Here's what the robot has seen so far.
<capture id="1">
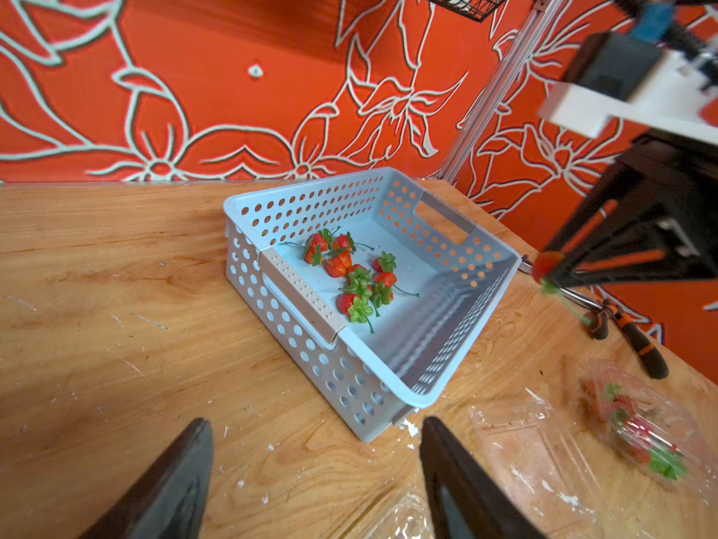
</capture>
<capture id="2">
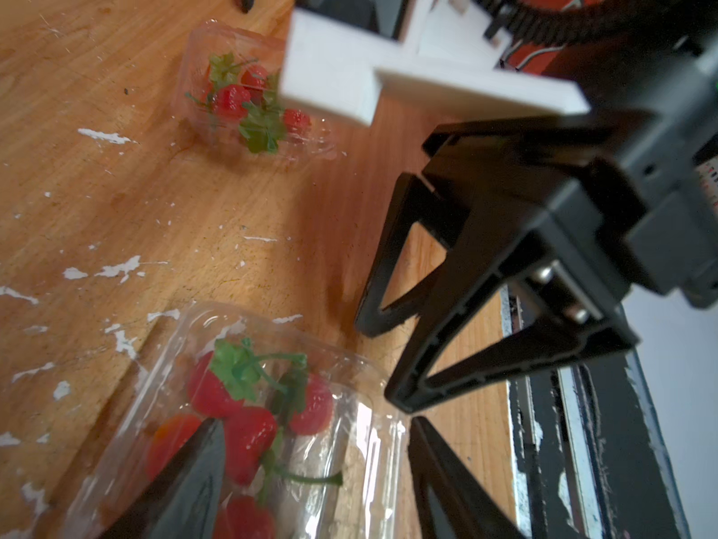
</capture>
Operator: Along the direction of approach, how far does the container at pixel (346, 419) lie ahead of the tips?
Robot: Approx. 40 millimeters.
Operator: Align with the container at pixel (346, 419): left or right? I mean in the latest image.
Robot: right
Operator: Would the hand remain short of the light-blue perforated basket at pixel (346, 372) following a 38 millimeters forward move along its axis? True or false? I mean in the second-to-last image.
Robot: True
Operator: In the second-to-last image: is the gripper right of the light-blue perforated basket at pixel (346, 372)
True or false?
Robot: False
